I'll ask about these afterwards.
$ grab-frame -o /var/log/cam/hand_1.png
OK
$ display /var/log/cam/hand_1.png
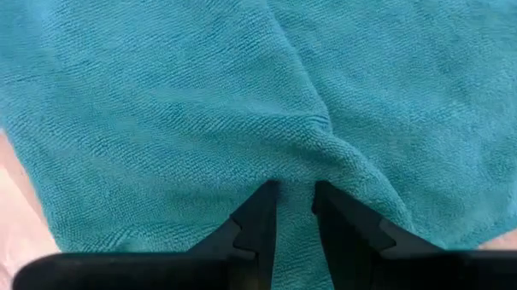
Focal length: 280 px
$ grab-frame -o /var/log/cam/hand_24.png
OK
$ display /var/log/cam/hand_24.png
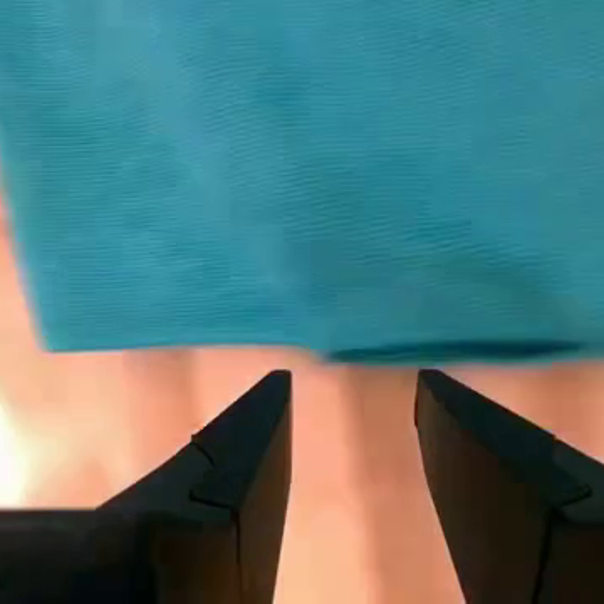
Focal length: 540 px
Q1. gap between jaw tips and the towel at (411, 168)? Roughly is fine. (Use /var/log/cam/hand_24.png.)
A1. roughly 56 millimeters

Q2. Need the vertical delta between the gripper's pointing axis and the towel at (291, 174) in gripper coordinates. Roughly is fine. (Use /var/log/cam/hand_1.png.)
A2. 6 millimeters up

